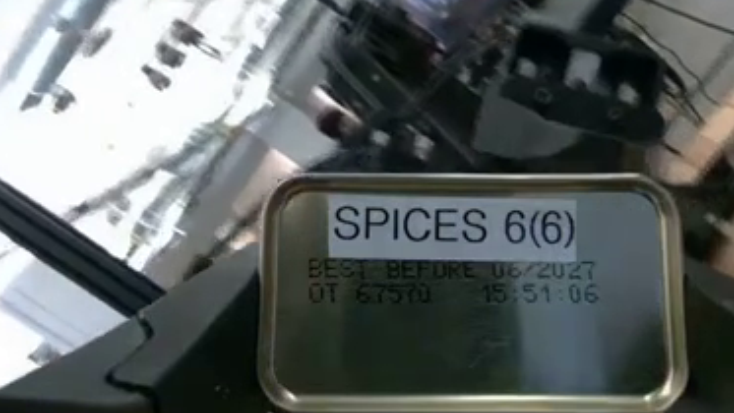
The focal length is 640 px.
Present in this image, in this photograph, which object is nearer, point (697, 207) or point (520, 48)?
point (520, 48)

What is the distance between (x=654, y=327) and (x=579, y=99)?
0.138 meters

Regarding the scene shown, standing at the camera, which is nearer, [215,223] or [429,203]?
[429,203]

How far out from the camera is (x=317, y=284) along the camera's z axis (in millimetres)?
89

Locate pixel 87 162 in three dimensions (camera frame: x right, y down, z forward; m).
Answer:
(-1.759, -0.287, 4.134)

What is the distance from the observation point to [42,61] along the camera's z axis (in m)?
3.542

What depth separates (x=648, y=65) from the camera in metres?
0.228

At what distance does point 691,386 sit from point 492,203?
0.036 metres

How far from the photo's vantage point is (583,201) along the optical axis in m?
0.089

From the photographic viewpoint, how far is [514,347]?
8.7cm

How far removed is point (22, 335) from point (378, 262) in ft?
14.587

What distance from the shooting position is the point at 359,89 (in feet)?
1.474

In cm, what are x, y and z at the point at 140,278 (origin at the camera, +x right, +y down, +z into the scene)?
(-22.8, 7.1, 66.9)

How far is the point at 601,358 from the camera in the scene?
8.6 cm

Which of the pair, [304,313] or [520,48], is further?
[520,48]

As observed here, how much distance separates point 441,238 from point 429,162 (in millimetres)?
214

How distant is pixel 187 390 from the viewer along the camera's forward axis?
0.068m

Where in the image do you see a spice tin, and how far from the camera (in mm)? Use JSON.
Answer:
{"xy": [475, 290], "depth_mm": 88}
